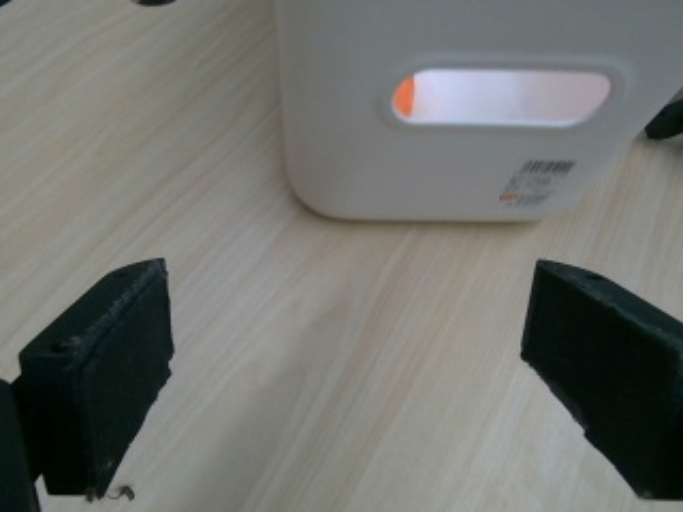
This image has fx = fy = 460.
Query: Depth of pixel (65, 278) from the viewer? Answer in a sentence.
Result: The camera sees pixel (65, 278) at a depth of 9.4 inches.
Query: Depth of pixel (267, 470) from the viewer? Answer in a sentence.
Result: The camera sees pixel (267, 470) at a depth of 8.0 inches.
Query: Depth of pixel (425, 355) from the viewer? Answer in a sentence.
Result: The camera sees pixel (425, 355) at a depth of 9.3 inches.
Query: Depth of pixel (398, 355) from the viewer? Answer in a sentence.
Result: The camera sees pixel (398, 355) at a depth of 9.3 inches.
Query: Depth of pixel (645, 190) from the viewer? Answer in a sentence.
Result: The camera sees pixel (645, 190) at a depth of 12.0 inches.
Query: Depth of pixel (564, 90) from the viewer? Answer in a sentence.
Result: The camera sees pixel (564, 90) at a depth of 11.8 inches.
